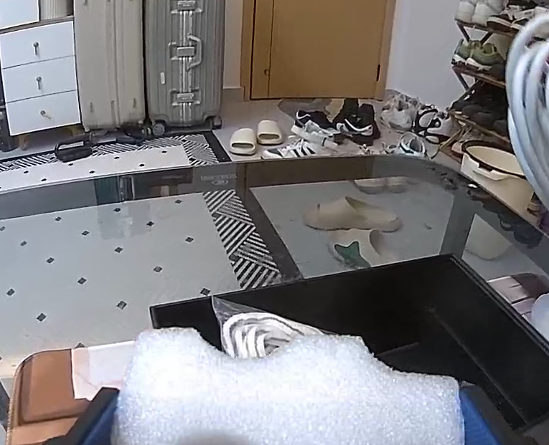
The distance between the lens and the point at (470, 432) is 92 mm.
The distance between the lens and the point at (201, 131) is 1989 mm.
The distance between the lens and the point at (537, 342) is 186 mm.
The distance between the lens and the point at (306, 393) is 105 mm.
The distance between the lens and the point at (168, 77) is 1820 mm.
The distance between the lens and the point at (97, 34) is 1631 mm.
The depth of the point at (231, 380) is 107 mm.
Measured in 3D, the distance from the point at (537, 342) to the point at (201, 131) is 1924 mm.
